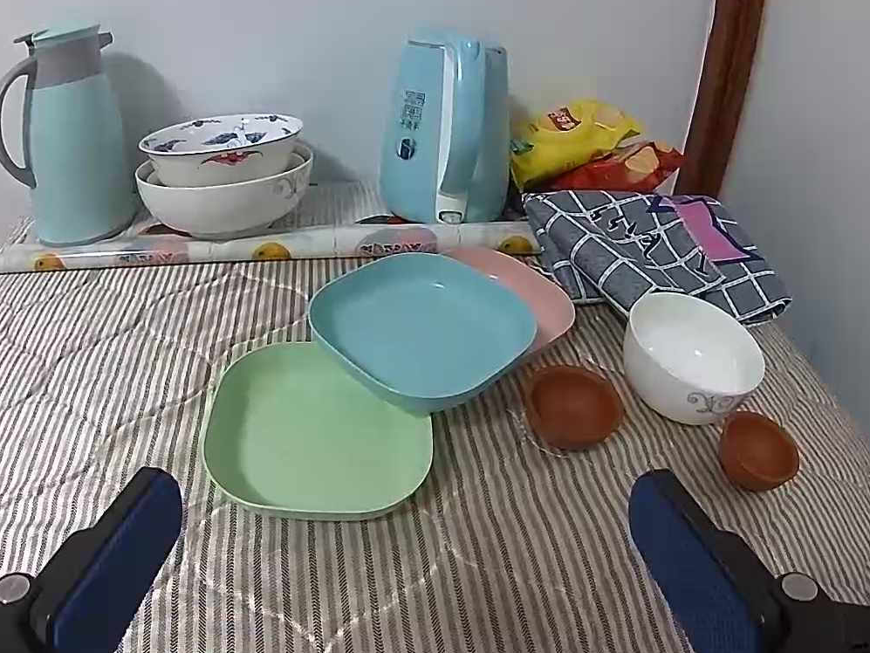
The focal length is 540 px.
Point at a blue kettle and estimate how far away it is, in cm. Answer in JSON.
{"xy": [466, 171], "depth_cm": 49.8}
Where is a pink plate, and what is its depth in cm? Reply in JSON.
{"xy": [553, 309], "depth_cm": 46.1}
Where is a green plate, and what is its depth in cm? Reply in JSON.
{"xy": [296, 439], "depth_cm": 35.0}
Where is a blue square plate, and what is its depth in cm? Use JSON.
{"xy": [417, 325], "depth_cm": 39.9}
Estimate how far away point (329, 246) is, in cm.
51.8
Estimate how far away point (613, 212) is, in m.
0.531
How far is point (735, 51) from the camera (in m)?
0.609
